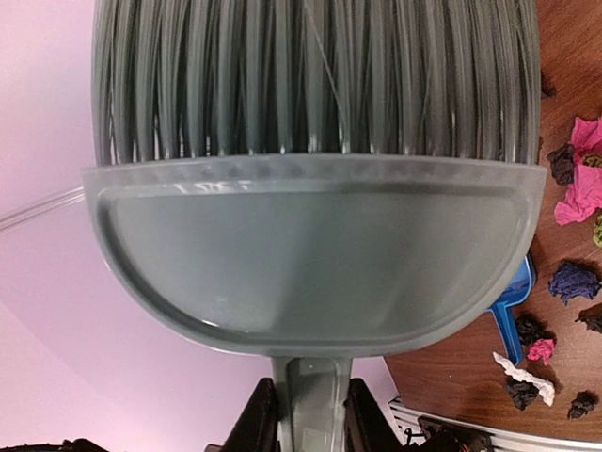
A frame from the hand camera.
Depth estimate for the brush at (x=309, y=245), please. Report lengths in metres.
The picture puts the brush at (x=309, y=245) at a depth of 0.070 m.
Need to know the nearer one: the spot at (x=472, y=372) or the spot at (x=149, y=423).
Comparing how far the spot at (x=472, y=372) and the spot at (x=149, y=423) are from the camera, the nearer is the spot at (x=472, y=372).
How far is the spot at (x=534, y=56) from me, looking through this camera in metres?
The camera is separated from the spot at (x=534, y=56) by 0.055 m.
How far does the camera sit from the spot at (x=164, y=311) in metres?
The z-distance from the camera to the spot at (x=164, y=311) is 0.077 m.
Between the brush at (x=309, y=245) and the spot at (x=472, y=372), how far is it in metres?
The actual distance between the spot at (x=472, y=372) and the brush at (x=309, y=245) is close to 0.467 m.
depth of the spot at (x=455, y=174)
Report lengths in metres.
The picture puts the spot at (x=455, y=174) at a depth of 0.062 m.
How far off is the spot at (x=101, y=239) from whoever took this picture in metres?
Relative to the camera, the spot at (x=101, y=239) sits at a depth of 0.072 m.
